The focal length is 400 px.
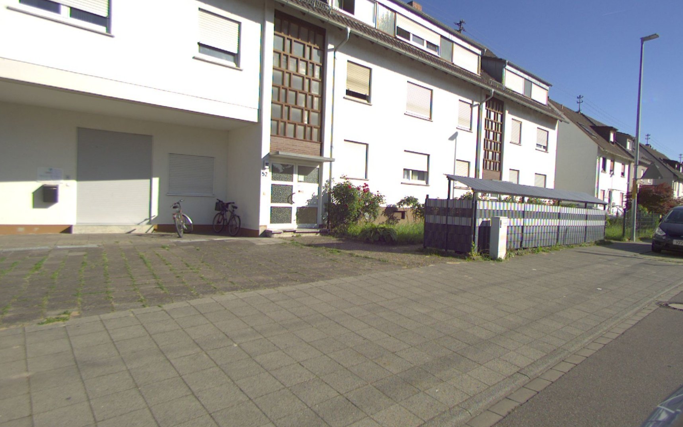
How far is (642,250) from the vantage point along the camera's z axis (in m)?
12.8

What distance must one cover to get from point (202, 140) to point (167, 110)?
94.6 inches

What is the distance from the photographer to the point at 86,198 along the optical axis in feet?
38.4

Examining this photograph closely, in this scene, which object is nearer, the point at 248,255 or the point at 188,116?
the point at 248,255

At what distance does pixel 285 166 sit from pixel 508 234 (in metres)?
6.87

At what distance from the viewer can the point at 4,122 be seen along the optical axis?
10.6m

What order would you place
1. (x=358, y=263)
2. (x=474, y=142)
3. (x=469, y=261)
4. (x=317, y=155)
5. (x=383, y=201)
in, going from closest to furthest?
(x=358, y=263) → (x=469, y=261) → (x=317, y=155) → (x=383, y=201) → (x=474, y=142)

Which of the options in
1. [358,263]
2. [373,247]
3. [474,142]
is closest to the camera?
[358,263]

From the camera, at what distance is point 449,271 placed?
290 inches

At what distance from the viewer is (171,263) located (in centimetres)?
714

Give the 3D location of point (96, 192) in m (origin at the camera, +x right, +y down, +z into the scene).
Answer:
(-7.20, -0.59, 11.85)

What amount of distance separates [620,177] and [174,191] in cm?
3737

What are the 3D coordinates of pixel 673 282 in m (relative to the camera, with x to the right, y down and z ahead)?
(6.79, 1.36, 7.94)

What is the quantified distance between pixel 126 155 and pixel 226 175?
3019 millimetres

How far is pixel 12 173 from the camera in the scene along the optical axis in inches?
425

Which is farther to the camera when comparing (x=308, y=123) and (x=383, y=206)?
(x=383, y=206)

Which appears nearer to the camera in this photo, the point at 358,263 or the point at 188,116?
the point at 358,263

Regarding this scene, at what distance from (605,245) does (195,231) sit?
45.4 ft

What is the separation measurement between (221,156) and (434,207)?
7.59 meters

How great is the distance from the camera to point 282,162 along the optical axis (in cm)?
1256

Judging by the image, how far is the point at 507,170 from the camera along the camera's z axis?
21.4 m

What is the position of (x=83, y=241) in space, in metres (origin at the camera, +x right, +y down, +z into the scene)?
(-6.22, 0.64, 9.75)

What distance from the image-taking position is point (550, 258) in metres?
10.1
